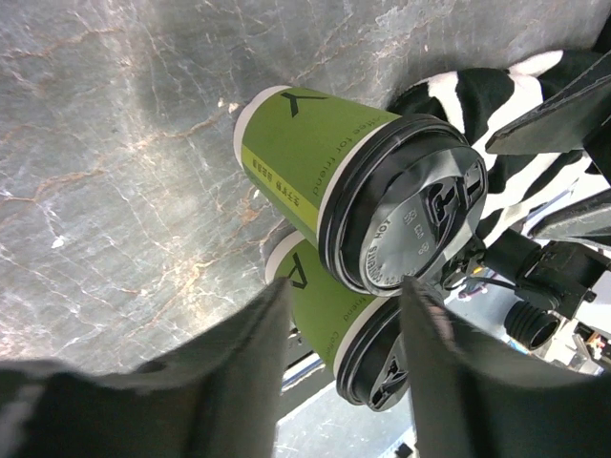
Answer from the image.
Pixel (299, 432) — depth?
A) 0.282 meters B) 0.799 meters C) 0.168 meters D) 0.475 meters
D
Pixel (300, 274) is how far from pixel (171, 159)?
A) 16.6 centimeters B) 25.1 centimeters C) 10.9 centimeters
C
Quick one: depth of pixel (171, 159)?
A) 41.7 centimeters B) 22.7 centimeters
B
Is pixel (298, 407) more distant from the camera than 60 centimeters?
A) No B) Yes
A
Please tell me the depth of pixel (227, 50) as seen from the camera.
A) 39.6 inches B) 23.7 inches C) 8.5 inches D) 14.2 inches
C
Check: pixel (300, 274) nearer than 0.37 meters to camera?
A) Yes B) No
A
